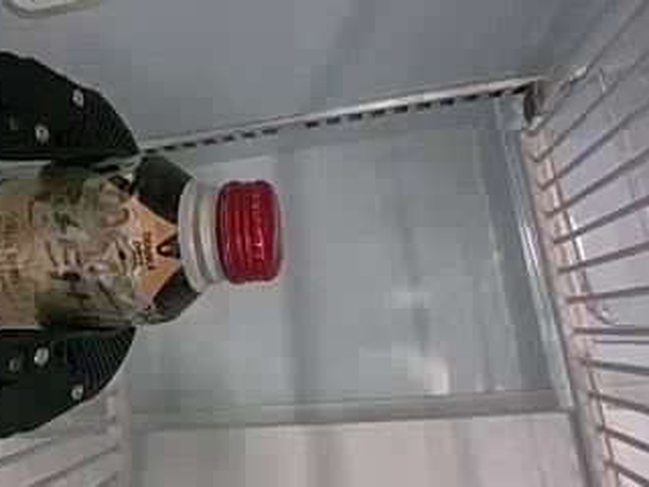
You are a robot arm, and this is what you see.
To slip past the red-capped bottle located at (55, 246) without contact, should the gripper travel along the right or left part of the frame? right
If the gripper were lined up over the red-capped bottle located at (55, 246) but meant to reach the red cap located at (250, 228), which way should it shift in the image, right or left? right
